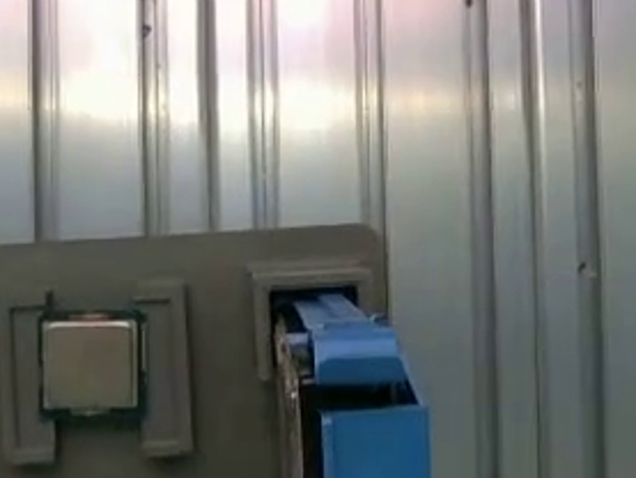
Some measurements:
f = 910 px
Quick one: depth of the point at (191, 235)? Tell me briefly.

Depth: 323 millimeters.

Estimate the camera's range to the point at (526, 240). Answer in a sentence.

I'd say 342 millimeters.

Checking: how far is the point at (526, 240) from the point at (338, 17)? Tell me briefly.

About 108 millimeters, straight-line.

